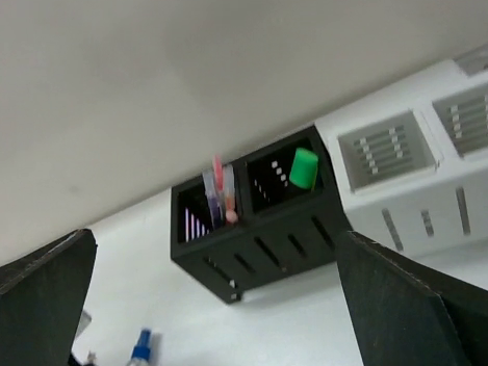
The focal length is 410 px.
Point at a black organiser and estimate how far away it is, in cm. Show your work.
Location: (280, 240)
Opposite edges: (171, 257), (336, 188)
Size in pixels = √((336 − 171)² + (257 − 188)²) = 179 px
Physical size ≈ 18.3 cm
Depth = focal length × physical size ÷ size in pixels = 410 × 18.3 ÷ 179 = 41.9 cm
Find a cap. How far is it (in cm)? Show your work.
Location: (305, 163)
Opposite edges: (300, 188), (309, 150)
Size in pixels = √((309 − 300)² + (188 − 150)²) = 39 px
Physical size ≈ 3.9 cm
Depth = focal length × physical size ÷ size in pixels = 410 × 3.9 ÷ 39 = 41.0 cm
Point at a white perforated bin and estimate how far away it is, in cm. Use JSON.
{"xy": [439, 155], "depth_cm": 34.5}
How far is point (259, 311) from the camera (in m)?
0.49
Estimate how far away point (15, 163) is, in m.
0.66
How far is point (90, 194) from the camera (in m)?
0.72
